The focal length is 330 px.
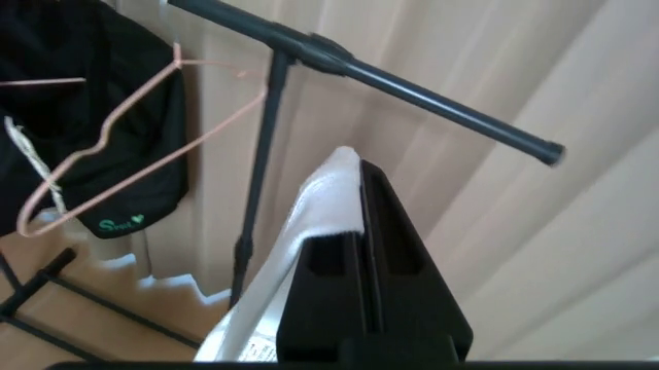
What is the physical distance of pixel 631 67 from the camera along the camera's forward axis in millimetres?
493

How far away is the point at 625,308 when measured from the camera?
0.76 meters

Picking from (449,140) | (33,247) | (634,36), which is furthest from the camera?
(33,247)

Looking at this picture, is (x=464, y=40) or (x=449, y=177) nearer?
(x=464, y=40)

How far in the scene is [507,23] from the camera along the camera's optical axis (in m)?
0.52

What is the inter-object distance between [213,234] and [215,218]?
0.08 m

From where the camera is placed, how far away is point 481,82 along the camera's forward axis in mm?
577

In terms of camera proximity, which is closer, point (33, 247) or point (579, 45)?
point (579, 45)

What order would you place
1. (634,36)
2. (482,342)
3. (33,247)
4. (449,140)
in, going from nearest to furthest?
(634,36) < (449,140) < (482,342) < (33,247)

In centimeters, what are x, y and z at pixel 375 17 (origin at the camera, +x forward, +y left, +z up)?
(58.3, -8.5, 29.6)

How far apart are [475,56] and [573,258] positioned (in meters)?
0.50

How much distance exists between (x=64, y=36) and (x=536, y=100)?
783mm

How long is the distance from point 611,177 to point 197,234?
1.11 metres

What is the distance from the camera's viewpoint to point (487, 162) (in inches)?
25.81

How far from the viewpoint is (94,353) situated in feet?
3.64

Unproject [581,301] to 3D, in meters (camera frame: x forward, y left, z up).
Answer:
(0.792, -0.608, -0.274)

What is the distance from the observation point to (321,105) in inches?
27.12

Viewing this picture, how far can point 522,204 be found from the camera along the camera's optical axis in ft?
2.25

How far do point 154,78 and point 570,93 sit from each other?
2.268 feet

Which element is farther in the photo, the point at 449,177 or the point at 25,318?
the point at 25,318

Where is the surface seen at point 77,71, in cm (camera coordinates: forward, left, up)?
(56.3, 42.1, 19.7)

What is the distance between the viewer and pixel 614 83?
0.51m

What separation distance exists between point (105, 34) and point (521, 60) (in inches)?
26.07
